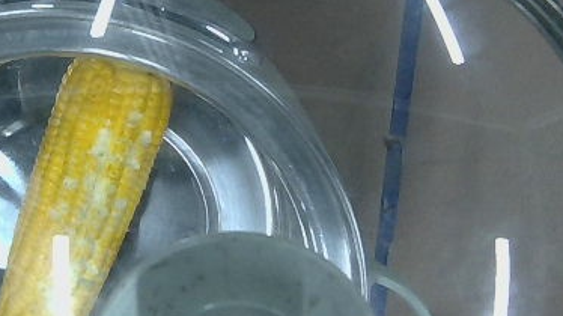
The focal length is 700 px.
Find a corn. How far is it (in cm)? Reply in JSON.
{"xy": [110, 113], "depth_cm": 29.8}
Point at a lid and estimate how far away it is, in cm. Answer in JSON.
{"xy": [390, 106], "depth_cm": 39.3}
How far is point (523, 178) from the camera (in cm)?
40.4
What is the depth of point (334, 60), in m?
0.387
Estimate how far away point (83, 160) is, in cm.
30.2
